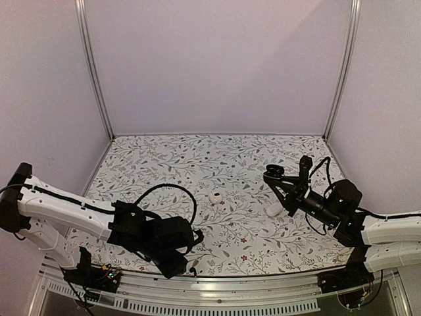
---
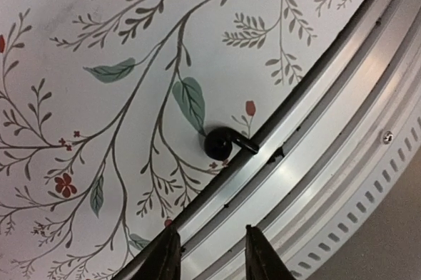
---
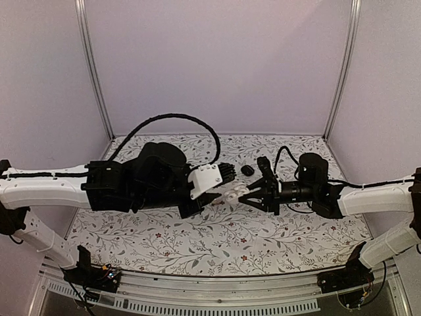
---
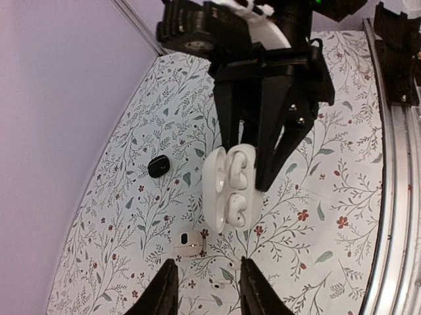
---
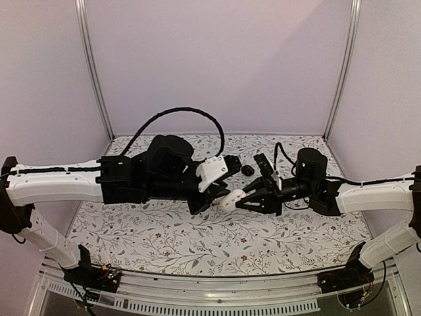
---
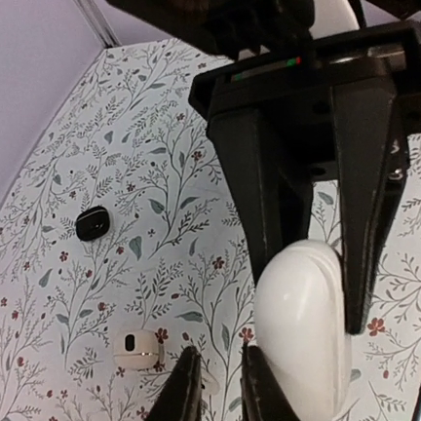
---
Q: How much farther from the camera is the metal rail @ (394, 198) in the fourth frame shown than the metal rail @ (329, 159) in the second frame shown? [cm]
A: 10.3 cm.
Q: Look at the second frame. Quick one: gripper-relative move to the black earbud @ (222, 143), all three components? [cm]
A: 0.4 cm to the right; 1.7 cm up; 4.7 cm forward.
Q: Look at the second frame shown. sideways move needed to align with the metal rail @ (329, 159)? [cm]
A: 7.7 cm to the right.
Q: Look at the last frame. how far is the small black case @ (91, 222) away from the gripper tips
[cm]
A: Roughly 37.8 cm.
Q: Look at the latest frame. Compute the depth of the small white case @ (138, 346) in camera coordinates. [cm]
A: Roughly 31.8 cm.
